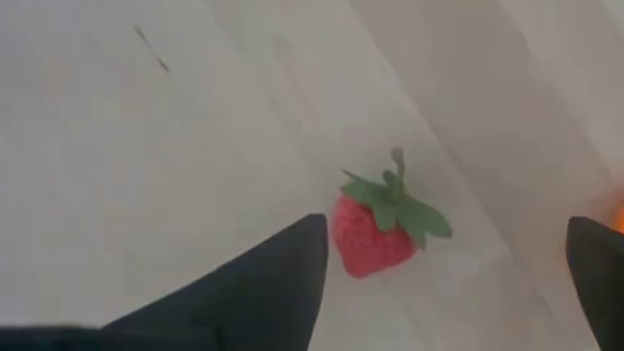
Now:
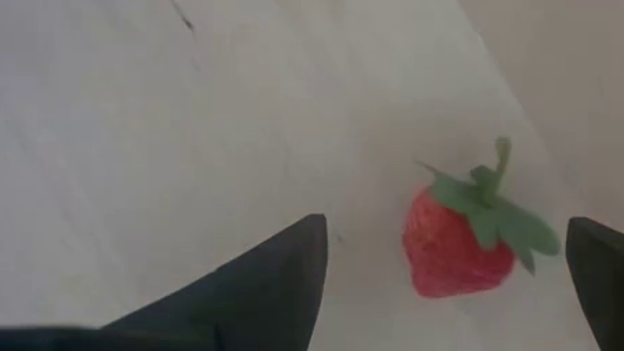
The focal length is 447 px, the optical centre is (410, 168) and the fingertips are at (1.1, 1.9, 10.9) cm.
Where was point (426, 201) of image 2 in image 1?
[346, 200]
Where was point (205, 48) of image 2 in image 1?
[178, 86]
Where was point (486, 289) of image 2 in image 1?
[396, 266]
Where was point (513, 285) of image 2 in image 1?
[415, 262]
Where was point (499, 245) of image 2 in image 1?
[398, 231]
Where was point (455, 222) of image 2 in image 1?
[365, 213]
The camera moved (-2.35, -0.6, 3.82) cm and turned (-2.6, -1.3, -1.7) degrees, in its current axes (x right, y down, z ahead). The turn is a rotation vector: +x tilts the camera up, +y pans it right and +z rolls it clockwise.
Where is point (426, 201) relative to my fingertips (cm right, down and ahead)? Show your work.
Match in image 1: (346, 200)
Lens distortion: small
With the camera's turn undone = (346, 200) rotated by (2.6, 1.3, 1.7) degrees = (356, 178)
Parallax in x = 356 - 426 = -70 px
Pixels from centre = 356 - 410 = -54 px
Depth = (focal length × move right - pixels from centre × move ahead) / parallax = (447 × (-2.35) - (-54) × 3.82) / (-70) = (-1050.45 - (-206.28)) / (-70) = -844.17 / (-70) = 12.1 cm
Right of the camera = (x - centre x) × depth / focal length = (426 - 410) × 12.1 / 447 = 0.4 cm
Down from the camera = (y - centre y) × depth / focal length = (201 - 168) × 12.1 / 447 = 0.9 cm
From the fingertips = (right, down, depth) - fingertips = (0.4, 0.9, 12.1) - (1.1, 1.9, 10.9) = (-0.7, -1.0, 1.2) cm
Would the fingertips close on that exact spot? maybe
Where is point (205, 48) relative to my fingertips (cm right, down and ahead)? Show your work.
Match in image 1: (178, 86)
Lens distortion: small, but there's too little parallax to triangulate reliably
Depth by eye ≈ 13.8 cm
Right of the camera = (x - centre x) × depth / focal length = (205 - 410) × 13.8 / 447 = -6.3 cm
Down from the camera = (y - centre y) × depth / focal length = (48 - 168) × 13.8 / 447 = -3.7 cm
From the fingertips = (right, down, depth) - fingertips = (-6.3, -3.7, 13.8) - (1.1, 1.9, 10.9) = (-7.4, -5.6, 2.9) cm
Would the fingertips close on that exact spot? no
